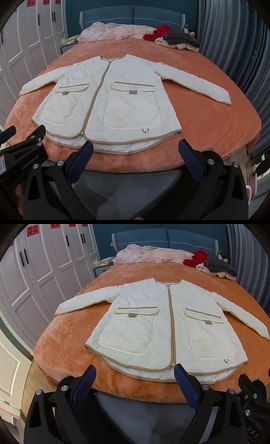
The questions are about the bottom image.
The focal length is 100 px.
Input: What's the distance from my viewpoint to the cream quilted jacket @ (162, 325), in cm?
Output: 31.8
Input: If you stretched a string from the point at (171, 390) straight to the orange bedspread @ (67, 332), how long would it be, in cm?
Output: 43.1
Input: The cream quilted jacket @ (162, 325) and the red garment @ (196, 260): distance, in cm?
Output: 132.6
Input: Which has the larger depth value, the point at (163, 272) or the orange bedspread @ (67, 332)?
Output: point at (163, 272)
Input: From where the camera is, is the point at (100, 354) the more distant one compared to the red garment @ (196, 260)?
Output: no
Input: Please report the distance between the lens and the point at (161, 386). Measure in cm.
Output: 22.4
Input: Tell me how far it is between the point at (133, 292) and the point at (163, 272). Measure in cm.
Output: 50.6
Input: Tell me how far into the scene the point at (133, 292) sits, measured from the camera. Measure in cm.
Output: 47.7
